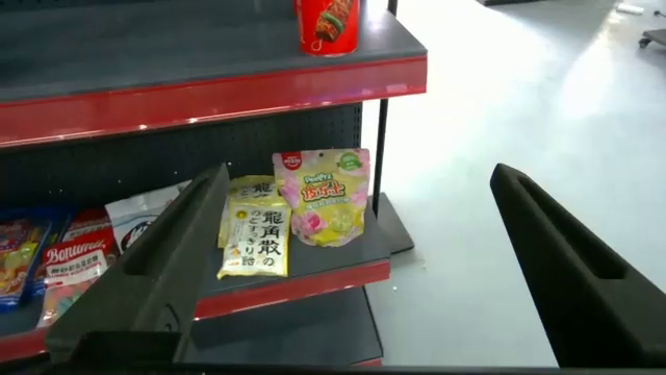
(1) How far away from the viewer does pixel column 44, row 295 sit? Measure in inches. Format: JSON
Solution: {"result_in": 24.9}
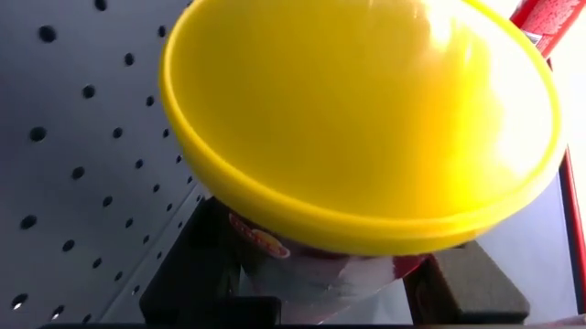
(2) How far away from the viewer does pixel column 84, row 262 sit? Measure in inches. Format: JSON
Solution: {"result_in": 6.7}
